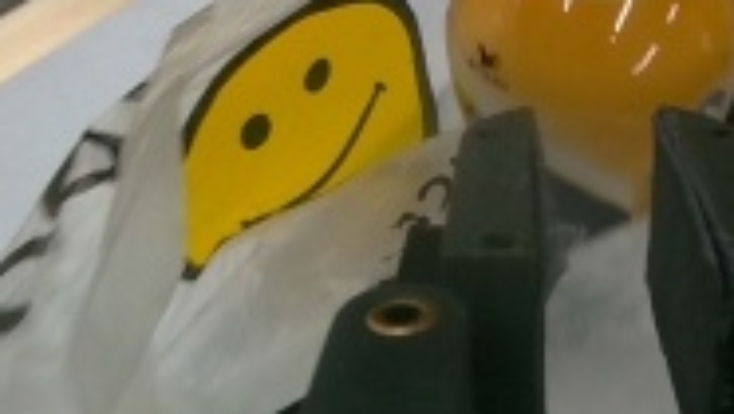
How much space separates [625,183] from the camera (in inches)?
6.79

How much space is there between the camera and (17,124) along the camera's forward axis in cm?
35.6

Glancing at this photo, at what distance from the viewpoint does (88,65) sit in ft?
1.235

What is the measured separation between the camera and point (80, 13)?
431 millimetres

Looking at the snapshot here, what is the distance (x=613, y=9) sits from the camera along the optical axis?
15.2 cm

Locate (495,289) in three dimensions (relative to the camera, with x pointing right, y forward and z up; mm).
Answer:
(11, 73, -7)

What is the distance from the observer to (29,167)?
340mm

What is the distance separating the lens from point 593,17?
15.2 cm

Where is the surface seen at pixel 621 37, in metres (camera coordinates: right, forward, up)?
(0.047, 0.152, 0.031)

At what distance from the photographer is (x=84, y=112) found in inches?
14.05

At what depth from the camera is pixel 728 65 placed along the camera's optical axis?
0.160 metres

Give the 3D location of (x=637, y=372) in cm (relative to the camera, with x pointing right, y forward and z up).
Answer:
(7.8, 24.3, -4.8)

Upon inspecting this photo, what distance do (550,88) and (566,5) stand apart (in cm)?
1.6
